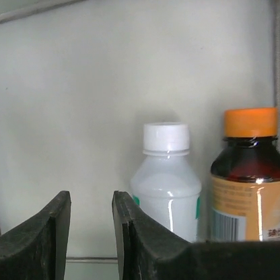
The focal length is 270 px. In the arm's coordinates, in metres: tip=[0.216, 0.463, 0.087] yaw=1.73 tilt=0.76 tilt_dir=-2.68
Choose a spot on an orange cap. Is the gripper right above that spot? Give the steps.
Orange cap: at (251, 123)
Where the gripper would land: (117, 171)
Gap right in the image ≈ 0.085 m
Gap up in the image ≈ 0.040 m
Image right, in the arm's axes = (cos(yaw), sin(yaw)) = (cos(1.73), sin(1.73)) = (-0.159, 0.987)
Image up, in the arm's axes = (-sin(yaw), cos(yaw)) = (-0.987, -0.159)
Move = gap right · image right + gap up · image up = 0.085 · (-0.159, 0.987) + 0.040 · (-0.987, -0.159) = (-0.053, 0.078) m
Target = tip + move = (0.216, 0.463) + (-0.053, 0.078) = (0.163, 0.541) m
Distance to move = √((-0.053)² + 0.078²) = 0.094 m
Lined up (within 0.02 m)? 0.094 ≥ 0.02, so no
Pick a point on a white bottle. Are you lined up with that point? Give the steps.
White bottle: at (167, 181)
Where the gripper would land: (117, 171)
Gap right in the image ≈ 0.040 m
Gap up in the image ≈ 0.005 m, ignoring height (the point only appears below the landing spot because of the viewpoint)
Image right, in the arm's axes = (cos(yaw), sin(yaw)) = (cos(1.73), sin(1.73)) = (-0.159, 0.987)
Image up, in the arm's axes = (-sin(yaw), cos(yaw)) = (-0.987, -0.159)
Move = gap right · image right + gap up · image up = 0.040 · (-0.159, 0.987) + 0.005 · (-0.987, -0.159) = (-0.011, 0.039) m
Target = tip + move = (0.216, 0.463) + (-0.011, 0.039) = (0.205, 0.502) m
Distance to move = √((-0.011)² + 0.039²) = 0.041 m
Lined up (within 0.02 m)? 0.041 ≥ 0.02, so no
